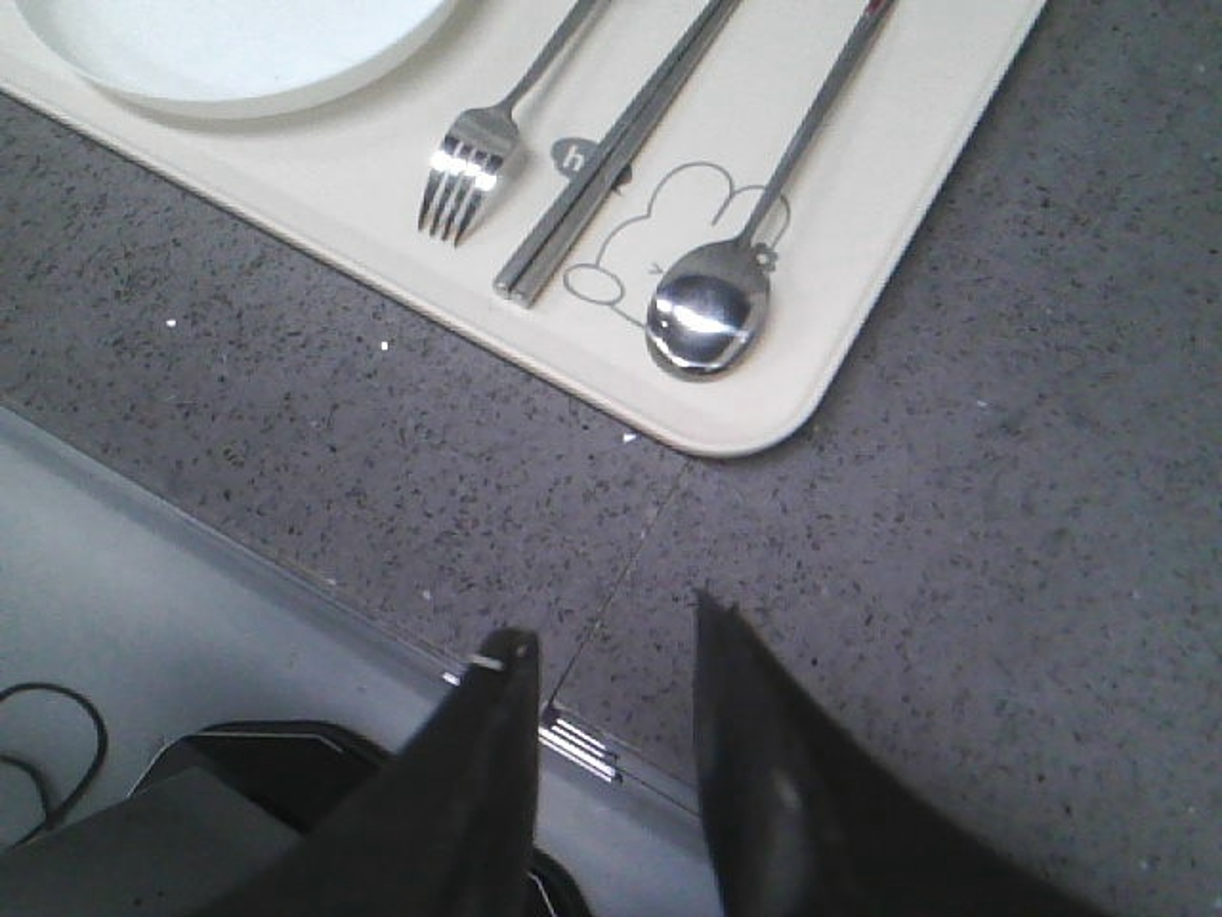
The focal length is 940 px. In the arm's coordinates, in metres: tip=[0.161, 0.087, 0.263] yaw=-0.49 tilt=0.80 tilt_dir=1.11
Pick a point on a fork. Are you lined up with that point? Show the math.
Fork: at (482, 138)
Going straight down, the gripper lands at: (650, 795)
Error right in the picture ≈ -0.050 m
Error up in the picture ≈ 0.211 m
Picture right, in the arm's axes = (cos(yaw), sin(yaw)) = (cos(-0.49), sin(-0.49)) = (0.882, -0.471)
Picture up, in the arm's axes = (-sin(yaw), cos(yaw)) = (0.471, 0.882)
Move = error right · picture right + error up · picture up = -0.050 · (0.882, -0.471) + 0.211 · (0.471, 0.882) = (0.055, 0.210) m
New position = tip + move = (0.161, 0.087) + (0.055, 0.210) = (0.216, 0.297) m
Length of the move = √(0.055² + 0.210²) = 0.217 m
Lined up (within 0.02 m)? 0.217 ≥ 0.02, so no
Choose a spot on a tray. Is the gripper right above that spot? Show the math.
Tray: at (329, 176)
Going straight down, the gripper lands at: (650, 795)
Error right in the picture ≈ -0.108 m
Error up in the picture ≈ 0.210 m
Picture right, in the arm's axes = (cos(yaw), sin(yaw)) = (cos(-0.49), sin(-0.49)) = (0.882, -0.471)
Picture up, in the arm's axes = (-sin(yaw), cos(yaw)) = (0.471, 0.882)
Move = error right · picture right + error up · picture up = -0.108 · (0.882, -0.471) + 0.210 · (0.471, 0.882) = (0.004, 0.236) m
New position = tip + move = (0.161, 0.087) + (0.004, 0.236) = (0.165, 0.323) m
Length of the move = √(0.004² + 0.236²) = 0.236 m
Lined up (within 0.02 m)? 0.236 ≥ 0.02, so no
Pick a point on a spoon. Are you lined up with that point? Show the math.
Spoon: at (711, 300)
Going straight down, the gripper lands at: (650, 795)
Error right in the picture ≈ 0.025 m
Error up in the picture ≈ 0.148 m
Picture right, in the arm's axes = (cos(yaw), sin(yaw)) = (cos(-0.49), sin(-0.49)) = (0.882, -0.471)
Picture up, in the arm's axes = (-sin(yaw), cos(yaw)) = (0.471, 0.882)
Move = error right · picture right + error up · picture up = 0.025 · (0.882, -0.471) + 0.148 · (0.471, 0.882) = (0.092, 0.119) m
New position = tip + move = (0.161, 0.087) + (0.092, 0.119) = (0.253, 0.206) m
Length of the move = √(0.092² + 0.119²) = 0.150 m
Lined up (within 0.02 m)? 0.150 ≥ 0.02, so no
